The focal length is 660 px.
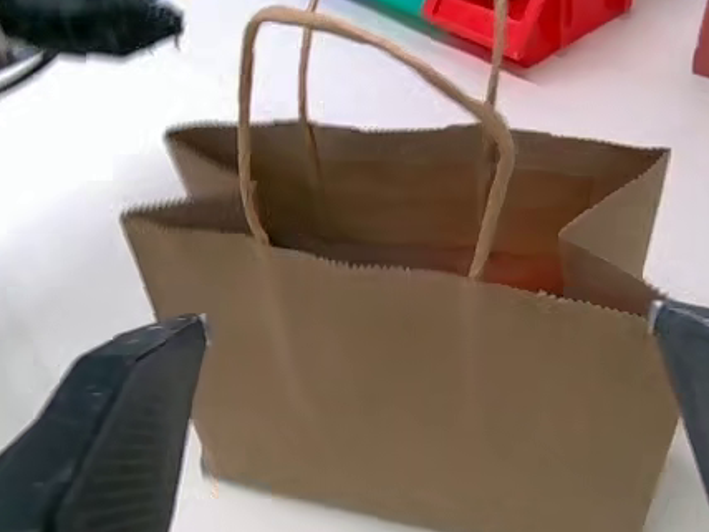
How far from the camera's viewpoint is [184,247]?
222mm

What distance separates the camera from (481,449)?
9.15 inches

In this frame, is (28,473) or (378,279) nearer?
(28,473)

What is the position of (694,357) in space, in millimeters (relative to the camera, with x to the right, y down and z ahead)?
(47, 13, 89)

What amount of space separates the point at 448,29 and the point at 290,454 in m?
0.442

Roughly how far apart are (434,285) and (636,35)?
50.4 centimetres

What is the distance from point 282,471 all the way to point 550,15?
1.446 ft

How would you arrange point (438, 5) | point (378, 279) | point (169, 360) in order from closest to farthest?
point (169, 360) < point (378, 279) < point (438, 5)

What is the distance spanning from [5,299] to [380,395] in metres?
0.272

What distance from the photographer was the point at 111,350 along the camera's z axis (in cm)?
8.1

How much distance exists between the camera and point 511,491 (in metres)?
0.242

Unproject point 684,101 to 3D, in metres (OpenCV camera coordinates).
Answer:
(0.267, -0.132, 0.516)

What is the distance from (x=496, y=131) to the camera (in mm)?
203

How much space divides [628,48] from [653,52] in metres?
0.021

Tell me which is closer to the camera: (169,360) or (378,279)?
(169,360)

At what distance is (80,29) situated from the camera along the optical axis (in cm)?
23.9

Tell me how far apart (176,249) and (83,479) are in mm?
167

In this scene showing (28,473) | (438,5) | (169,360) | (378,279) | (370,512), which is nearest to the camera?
(28,473)

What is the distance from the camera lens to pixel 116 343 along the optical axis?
8.4 cm

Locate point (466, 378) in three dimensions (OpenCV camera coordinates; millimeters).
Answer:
(37, 37, 214)

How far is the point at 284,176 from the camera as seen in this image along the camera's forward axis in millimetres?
259

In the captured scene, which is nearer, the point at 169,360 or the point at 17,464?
the point at 17,464

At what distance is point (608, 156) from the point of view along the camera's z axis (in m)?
0.220
